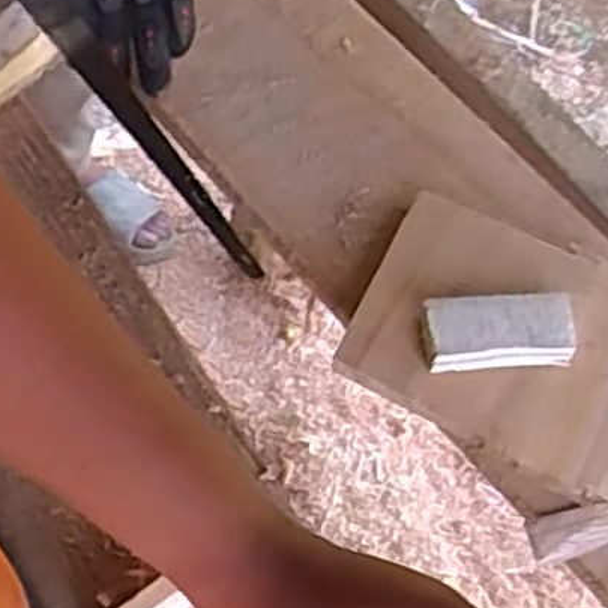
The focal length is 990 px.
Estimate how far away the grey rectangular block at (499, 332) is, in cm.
58.8
